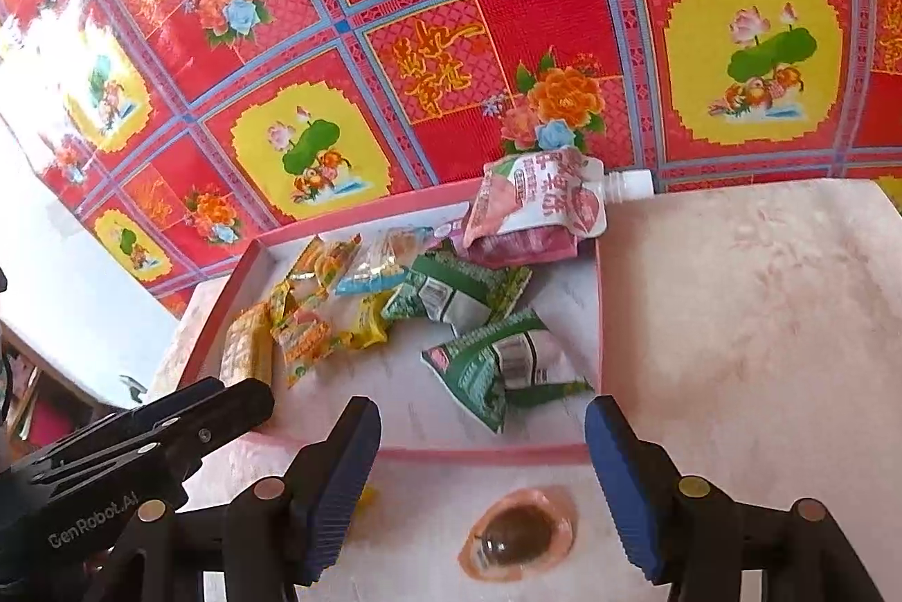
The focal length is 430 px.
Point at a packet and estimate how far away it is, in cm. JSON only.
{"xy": [512, 361], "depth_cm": 17.4}
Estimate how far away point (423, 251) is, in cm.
27.3
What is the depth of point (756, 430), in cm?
14.6
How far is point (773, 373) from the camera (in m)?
0.157
